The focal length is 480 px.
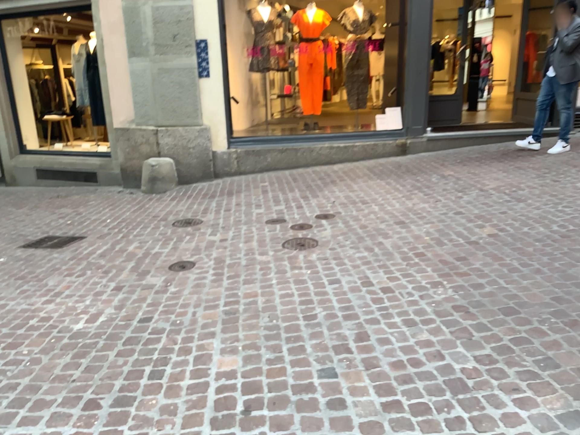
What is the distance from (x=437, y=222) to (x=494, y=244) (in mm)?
641

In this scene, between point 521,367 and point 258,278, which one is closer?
point 521,367

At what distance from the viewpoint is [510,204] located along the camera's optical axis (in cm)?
428

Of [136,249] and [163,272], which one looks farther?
[136,249]

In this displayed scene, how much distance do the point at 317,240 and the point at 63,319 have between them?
192 centimetres

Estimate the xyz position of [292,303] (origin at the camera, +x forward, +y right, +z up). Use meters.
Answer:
(2.85, 0.04, -0.50)

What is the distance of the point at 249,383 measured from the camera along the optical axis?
2139 millimetres

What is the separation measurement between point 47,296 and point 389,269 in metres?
2.28

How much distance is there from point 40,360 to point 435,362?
192cm

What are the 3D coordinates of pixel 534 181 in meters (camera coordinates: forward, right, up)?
(4.92, 2.53, 0.37)

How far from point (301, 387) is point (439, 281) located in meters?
1.29

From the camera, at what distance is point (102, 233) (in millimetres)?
4617

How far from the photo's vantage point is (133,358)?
2404 millimetres

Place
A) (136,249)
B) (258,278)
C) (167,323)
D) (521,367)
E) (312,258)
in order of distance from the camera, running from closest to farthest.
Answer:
(521,367), (167,323), (258,278), (312,258), (136,249)

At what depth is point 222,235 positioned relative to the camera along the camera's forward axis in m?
4.23

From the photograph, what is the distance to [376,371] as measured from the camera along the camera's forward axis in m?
2.15

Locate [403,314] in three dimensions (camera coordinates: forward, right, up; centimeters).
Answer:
(261, 64, -52)

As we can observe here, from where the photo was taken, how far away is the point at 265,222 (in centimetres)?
449

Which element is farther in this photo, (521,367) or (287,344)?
(287,344)

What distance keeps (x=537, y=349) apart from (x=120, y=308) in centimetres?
230

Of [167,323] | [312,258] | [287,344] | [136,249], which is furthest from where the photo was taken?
[136,249]

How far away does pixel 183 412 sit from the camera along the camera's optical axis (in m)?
1.98

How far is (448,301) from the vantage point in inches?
106
